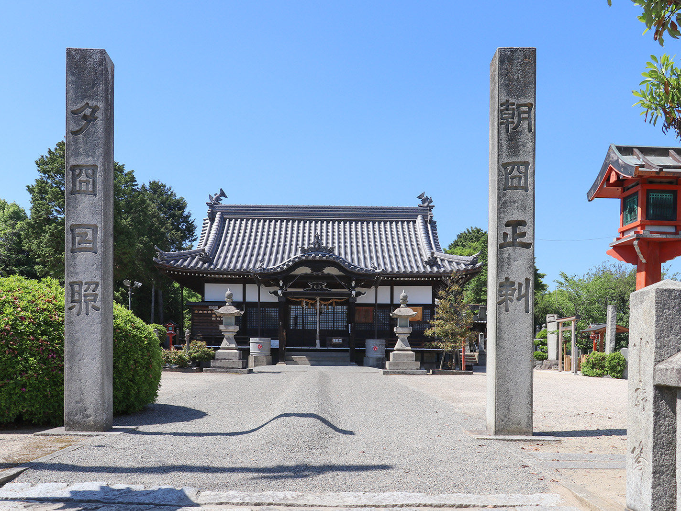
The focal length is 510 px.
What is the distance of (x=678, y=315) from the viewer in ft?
9.92

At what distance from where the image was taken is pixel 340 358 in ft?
73.2

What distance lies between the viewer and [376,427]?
6.93 meters

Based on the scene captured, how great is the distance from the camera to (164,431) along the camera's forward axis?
20.8ft

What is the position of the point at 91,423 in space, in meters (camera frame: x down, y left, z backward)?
(2.04, 3.02, -6.16)

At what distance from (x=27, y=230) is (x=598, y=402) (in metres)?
30.9

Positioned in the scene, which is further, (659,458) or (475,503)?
(475,503)

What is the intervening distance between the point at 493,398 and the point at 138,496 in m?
4.22

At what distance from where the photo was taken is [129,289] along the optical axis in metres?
27.8

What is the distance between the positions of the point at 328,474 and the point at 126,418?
12.9 feet

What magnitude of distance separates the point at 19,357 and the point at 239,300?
1697 cm

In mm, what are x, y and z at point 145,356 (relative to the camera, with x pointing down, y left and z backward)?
(1464, 2831, -7382)

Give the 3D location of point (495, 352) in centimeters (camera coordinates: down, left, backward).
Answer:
(119, -189, -635)

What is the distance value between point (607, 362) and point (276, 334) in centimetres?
1309

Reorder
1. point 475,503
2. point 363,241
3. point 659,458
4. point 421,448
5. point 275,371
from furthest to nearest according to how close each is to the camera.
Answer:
point 363,241 → point 275,371 → point 421,448 → point 475,503 → point 659,458

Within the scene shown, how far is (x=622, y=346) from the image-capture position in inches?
899

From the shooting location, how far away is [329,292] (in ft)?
75.1

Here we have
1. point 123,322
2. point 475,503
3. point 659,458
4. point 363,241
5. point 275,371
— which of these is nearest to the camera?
point 659,458

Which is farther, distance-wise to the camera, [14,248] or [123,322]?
[14,248]

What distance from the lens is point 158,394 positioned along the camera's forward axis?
34.4 feet

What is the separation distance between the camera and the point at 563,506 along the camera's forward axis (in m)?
3.88

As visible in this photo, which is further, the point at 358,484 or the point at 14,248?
the point at 14,248

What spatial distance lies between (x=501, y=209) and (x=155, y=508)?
196 inches
